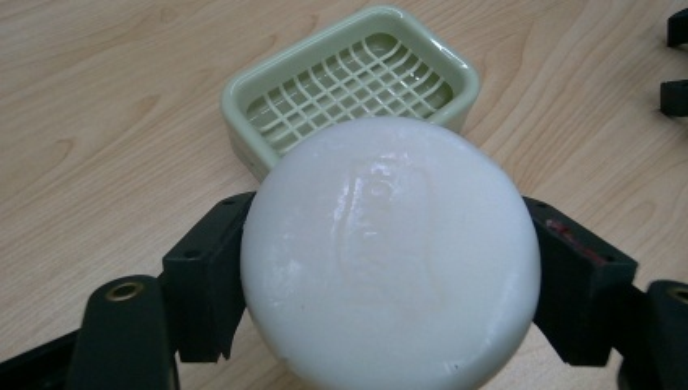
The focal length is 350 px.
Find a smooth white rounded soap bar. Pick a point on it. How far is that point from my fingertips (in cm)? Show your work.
Where the fingertips would meet: at (374, 218), depth ≈ 11.4 cm
Smooth white rounded soap bar: at (390, 255), depth ≈ 6.7 cm
Ahead = object depth - fingertip depth = 6.7 - 11.4 = -4.7 cm
Right of the fingertips ≈ -0.1 cm
Down from the fingertips ≈ 0.4 cm
Straight-line distance = sqrt(ahead^2 + right^2 + down^2) = sqrt((-4.7)^2 + (-0.1)^2 + 0.4^2) = 4.7 cm
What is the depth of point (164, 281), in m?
0.066
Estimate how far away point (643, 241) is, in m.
0.187
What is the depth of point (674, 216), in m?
0.195
